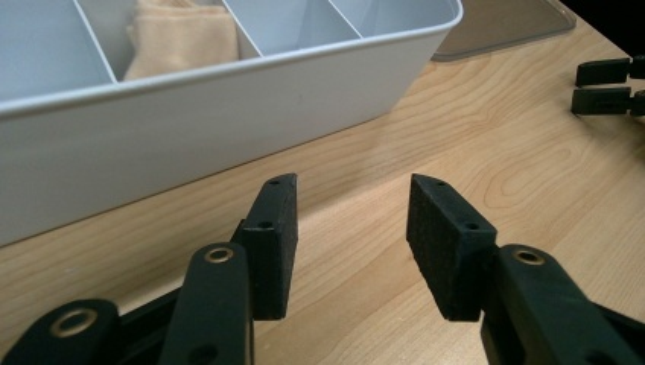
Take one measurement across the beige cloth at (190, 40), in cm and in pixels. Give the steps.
Physical size ≈ 4.5 cm
Edge pixels: (133, 40), (236, 40)
Size in pixels = 236 − 133 = 103 px
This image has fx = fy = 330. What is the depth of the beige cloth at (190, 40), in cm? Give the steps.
Depth = focal length × physical size ÷ size in pixels = 330 × 4.5 ÷ 103 = 14.4 cm
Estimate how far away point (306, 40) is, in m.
0.221
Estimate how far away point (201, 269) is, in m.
0.064
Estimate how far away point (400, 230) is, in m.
0.192
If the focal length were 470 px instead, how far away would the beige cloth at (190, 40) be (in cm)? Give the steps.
Depth = focal length × physical size ÷ size in pixels = 470 × 4.5 ÷ 103 = 20.5 cm
